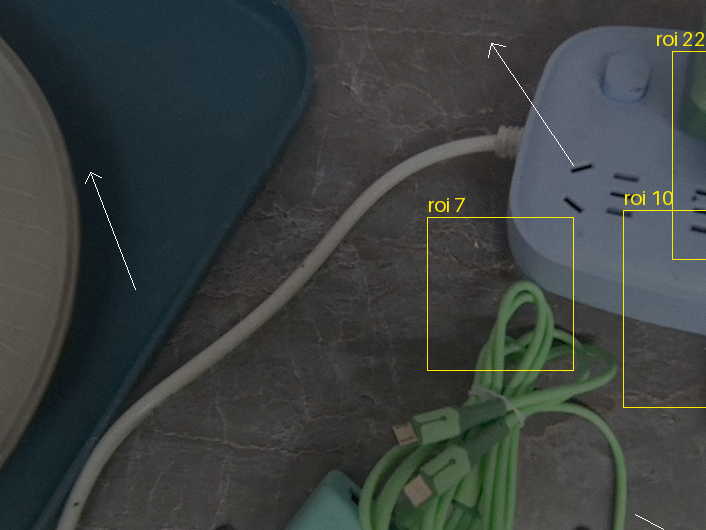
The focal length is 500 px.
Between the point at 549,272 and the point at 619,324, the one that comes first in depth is the point at 549,272.
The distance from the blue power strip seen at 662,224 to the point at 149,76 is 7.5 inches.
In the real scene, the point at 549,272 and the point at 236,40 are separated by 5.9 inches, point to point.
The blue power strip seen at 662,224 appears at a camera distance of 5.4 inches.
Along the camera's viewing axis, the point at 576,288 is 5.9 inches out.
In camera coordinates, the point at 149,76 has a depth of 8.1 inches.
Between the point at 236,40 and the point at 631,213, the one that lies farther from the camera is the point at 236,40.
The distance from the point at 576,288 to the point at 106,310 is 6.4 inches.
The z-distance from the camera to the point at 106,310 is 7.5 inches.
